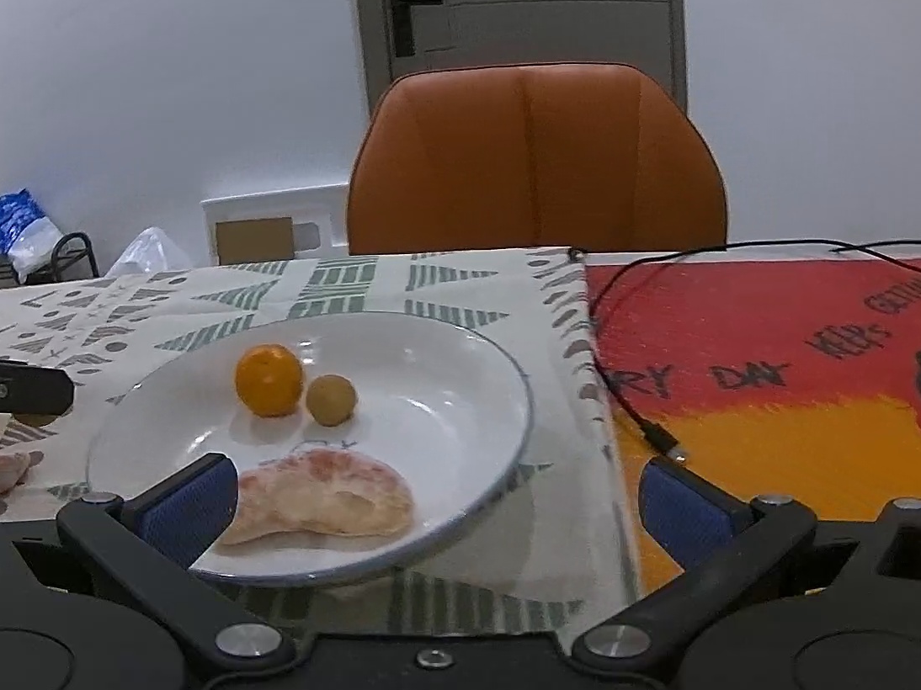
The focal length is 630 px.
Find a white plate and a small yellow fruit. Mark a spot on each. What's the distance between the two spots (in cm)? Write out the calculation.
White plate: pixel (447, 412), depth ~ 30.8 cm
Small yellow fruit: pixel (330, 397), depth ~ 31.7 cm
Difference across the image ~ 6.0 cm
Depth difference = 31.7 - 30.8 = 0.9 cm
Distance = sqrt(difference across the image**2 + depth difference**2) = sqrt(6.0**2 + 0.9**2) = 6.1 cm
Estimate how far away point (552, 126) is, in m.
0.79
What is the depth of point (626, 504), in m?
0.23
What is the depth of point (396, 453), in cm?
29.3
